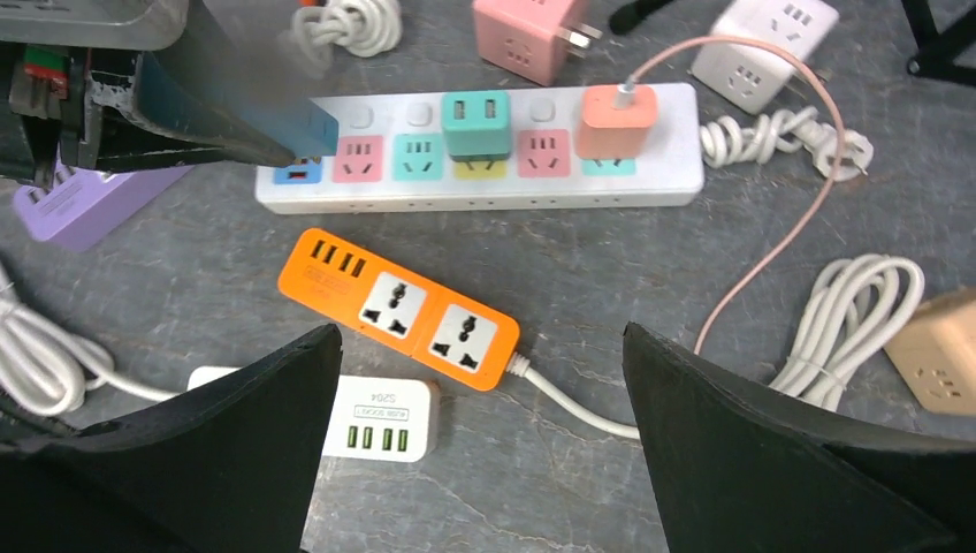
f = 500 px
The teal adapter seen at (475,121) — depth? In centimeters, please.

Around 28.7 cm.

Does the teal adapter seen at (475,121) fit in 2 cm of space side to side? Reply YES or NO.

NO.

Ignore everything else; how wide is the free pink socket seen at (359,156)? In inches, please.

Around 1.4 in.

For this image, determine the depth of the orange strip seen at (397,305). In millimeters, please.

Around 315 mm.

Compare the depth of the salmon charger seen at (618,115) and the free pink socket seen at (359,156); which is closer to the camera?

The salmon charger.

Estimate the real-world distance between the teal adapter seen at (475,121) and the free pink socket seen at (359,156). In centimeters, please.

Around 9.5 cm.

